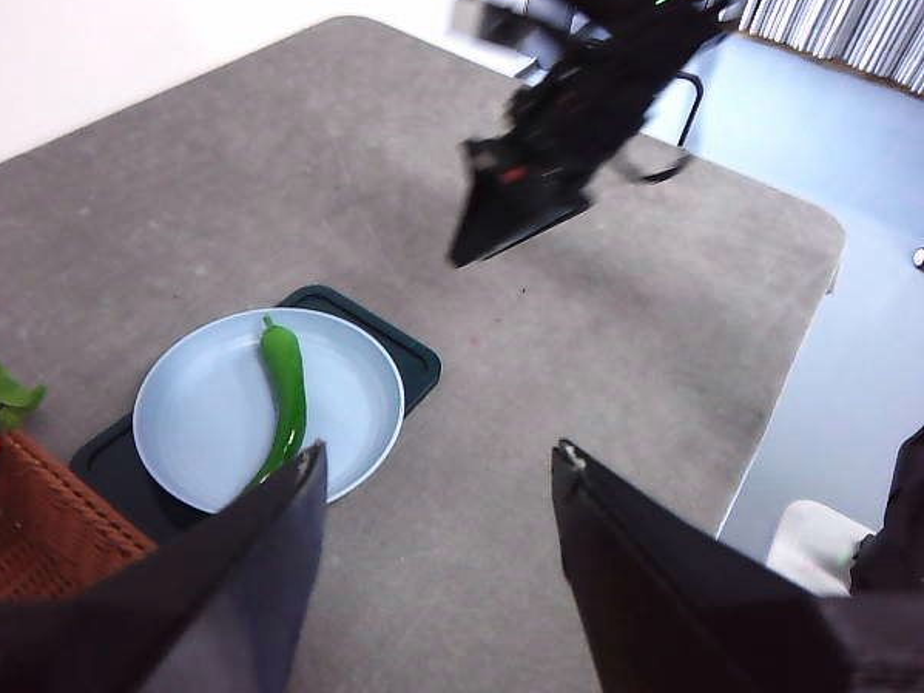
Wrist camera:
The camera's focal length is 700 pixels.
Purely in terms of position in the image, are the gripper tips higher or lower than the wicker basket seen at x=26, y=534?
Higher.
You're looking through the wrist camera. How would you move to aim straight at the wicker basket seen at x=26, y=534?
10.8 inches to the left; 8.7 inches down.
